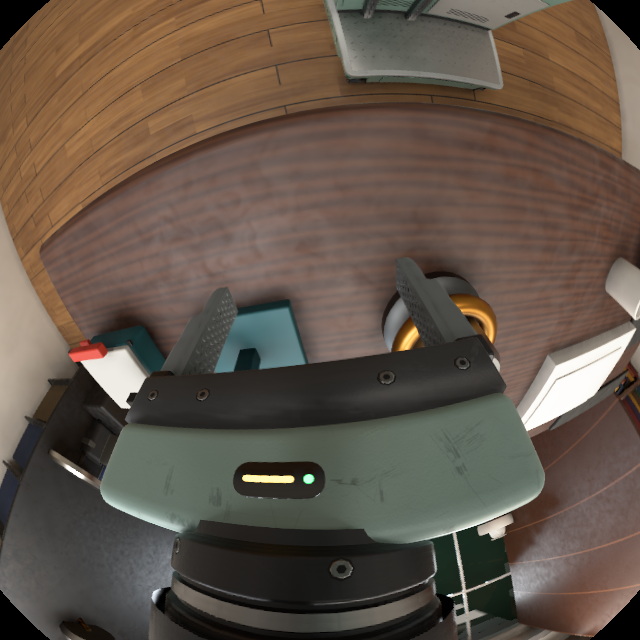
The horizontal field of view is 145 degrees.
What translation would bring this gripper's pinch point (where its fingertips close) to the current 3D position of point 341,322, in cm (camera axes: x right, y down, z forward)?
(3.1, 2.4, 15.3)

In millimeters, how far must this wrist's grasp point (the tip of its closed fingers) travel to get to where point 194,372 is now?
84

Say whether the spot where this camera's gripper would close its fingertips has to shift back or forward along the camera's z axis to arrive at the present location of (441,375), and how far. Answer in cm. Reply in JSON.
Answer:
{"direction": "back", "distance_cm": 9.5}

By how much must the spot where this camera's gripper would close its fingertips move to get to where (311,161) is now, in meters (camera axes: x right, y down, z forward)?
(-0.002, -0.122, 0.045)

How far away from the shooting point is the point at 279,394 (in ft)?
0.200

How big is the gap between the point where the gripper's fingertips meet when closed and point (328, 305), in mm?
139

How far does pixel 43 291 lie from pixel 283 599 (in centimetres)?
226.2

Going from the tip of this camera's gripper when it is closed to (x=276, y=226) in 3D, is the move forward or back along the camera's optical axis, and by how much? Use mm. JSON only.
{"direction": "forward", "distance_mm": 82}

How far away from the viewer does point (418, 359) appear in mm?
62

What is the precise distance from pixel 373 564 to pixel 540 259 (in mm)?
387

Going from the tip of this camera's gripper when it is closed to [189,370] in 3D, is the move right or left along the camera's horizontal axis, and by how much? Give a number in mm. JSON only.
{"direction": "left", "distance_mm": 52}

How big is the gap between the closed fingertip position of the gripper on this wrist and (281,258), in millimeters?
116

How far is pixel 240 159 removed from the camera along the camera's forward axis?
191 mm

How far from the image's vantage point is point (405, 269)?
0.128 metres

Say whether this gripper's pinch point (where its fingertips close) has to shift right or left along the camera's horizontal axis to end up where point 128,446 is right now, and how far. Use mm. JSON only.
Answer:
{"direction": "left", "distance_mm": 49}

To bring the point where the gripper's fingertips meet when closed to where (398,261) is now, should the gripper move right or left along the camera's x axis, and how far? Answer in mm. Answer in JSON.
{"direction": "right", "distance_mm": 50}

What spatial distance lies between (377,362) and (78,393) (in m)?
1.875

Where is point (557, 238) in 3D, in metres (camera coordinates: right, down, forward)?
(0.328, -0.112, 0.225)

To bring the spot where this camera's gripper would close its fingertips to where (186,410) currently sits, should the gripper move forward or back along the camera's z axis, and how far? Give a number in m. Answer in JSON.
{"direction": "back", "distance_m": 0.091}

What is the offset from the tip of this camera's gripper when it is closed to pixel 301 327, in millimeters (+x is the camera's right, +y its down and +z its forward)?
(-17, 30, 156)
